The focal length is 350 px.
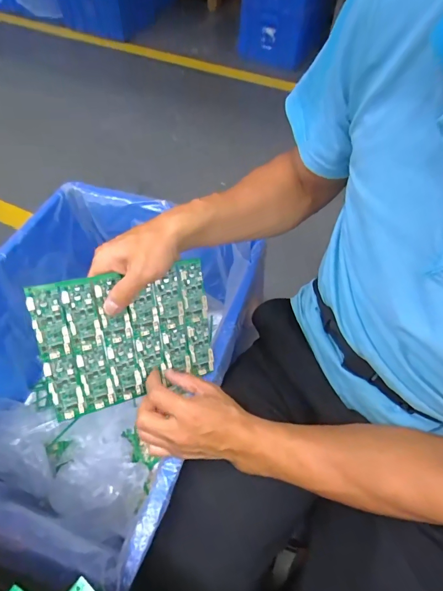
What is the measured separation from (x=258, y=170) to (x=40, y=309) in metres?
0.300

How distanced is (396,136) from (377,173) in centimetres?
2.7

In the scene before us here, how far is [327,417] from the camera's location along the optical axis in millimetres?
420

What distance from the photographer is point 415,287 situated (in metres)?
0.287

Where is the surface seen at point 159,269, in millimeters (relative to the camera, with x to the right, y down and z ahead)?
(-64, -27, 363)

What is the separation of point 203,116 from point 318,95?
1816 millimetres

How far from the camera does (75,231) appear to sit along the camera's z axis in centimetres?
65.7

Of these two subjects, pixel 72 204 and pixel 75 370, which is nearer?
pixel 75 370

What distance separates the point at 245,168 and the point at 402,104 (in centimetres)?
187.3

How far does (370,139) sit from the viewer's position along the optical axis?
27.2 cm

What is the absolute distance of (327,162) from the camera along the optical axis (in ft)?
1.133

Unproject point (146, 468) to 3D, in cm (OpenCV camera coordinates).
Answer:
(-13.1, 30.2, 60.6)

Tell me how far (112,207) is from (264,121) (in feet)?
5.486

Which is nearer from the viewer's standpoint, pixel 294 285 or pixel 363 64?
pixel 363 64

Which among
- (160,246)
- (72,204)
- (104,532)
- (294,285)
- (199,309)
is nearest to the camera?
(160,246)

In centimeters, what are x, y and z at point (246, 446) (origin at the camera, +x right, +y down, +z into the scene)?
(2.7, 16.2, 37.4)

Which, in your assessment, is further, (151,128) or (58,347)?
(151,128)

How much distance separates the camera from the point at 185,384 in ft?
1.310

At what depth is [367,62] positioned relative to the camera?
25.8cm

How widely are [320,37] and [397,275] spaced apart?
8.092 feet

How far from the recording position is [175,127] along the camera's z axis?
74.06 inches

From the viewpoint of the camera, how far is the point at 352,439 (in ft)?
1.190

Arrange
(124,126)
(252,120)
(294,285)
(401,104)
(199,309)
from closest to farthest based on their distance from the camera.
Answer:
1. (401,104)
2. (199,309)
3. (294,285)
4. (124,126)
5. (252,120)
